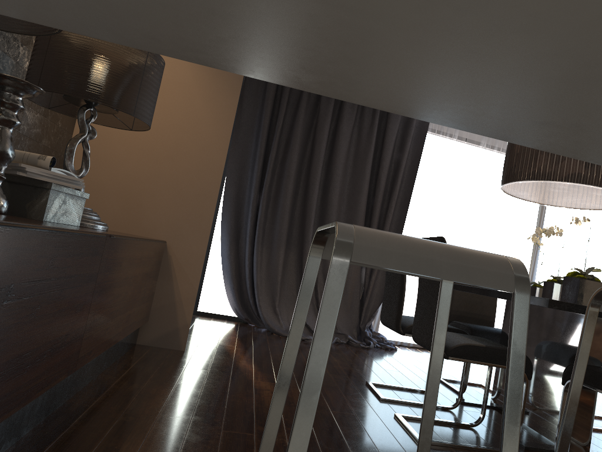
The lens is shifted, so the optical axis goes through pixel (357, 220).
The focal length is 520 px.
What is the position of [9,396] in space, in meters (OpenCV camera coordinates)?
(-0.94, 0.47, 1.40)

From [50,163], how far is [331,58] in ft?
6.42

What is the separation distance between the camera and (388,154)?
553 centimetres

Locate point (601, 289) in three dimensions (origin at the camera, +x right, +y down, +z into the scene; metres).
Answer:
(0.59, 0.17, 1.25)

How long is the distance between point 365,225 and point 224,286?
1614 mm

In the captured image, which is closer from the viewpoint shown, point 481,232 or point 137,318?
point 137,318

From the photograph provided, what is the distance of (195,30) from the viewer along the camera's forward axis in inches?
23.5

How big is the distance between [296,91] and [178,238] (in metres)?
2.47

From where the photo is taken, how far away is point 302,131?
527 cm

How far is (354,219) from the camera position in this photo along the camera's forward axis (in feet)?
17.8

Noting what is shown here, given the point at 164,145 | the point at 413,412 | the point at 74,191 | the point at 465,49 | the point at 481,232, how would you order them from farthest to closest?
the point at 481,232 > the point at 164,145 > the point at 413,412 > the point at 74,191 > the point at 465,49

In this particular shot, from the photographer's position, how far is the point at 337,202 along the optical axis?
537 cm

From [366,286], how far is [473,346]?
10.1ft

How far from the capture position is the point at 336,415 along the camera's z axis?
8.49ft

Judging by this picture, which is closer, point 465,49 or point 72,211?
point 465,49

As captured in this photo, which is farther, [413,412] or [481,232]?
[481,232]

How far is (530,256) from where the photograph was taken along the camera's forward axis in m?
6.26

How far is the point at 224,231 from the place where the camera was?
5.12 meters

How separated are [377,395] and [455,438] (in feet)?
2.24

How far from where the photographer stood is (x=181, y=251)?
344 cm

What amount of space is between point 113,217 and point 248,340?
1.52 metres

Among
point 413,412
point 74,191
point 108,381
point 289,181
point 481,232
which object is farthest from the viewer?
point 481,232

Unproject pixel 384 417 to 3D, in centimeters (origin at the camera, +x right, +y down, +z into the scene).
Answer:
(14, 103, 271)
